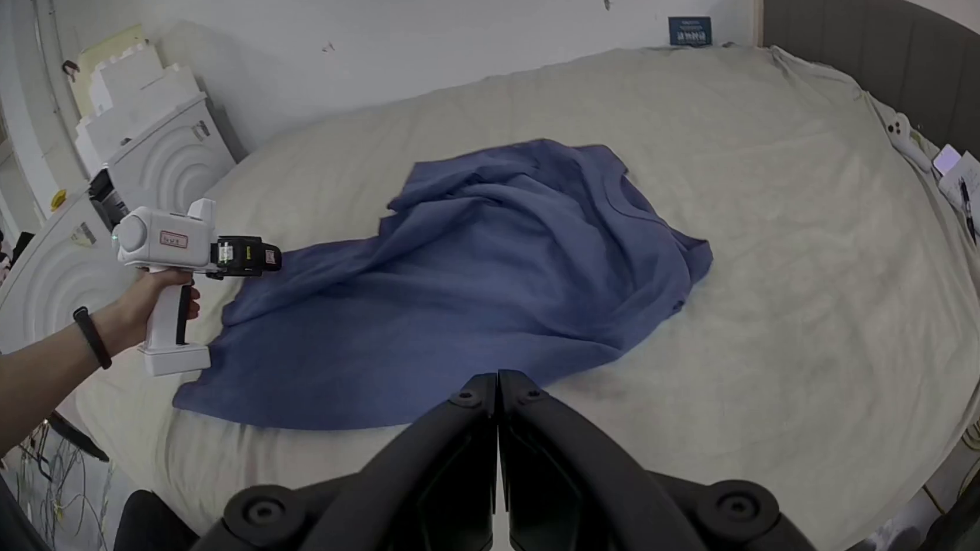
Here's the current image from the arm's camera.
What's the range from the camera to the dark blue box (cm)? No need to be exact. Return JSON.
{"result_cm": 92}
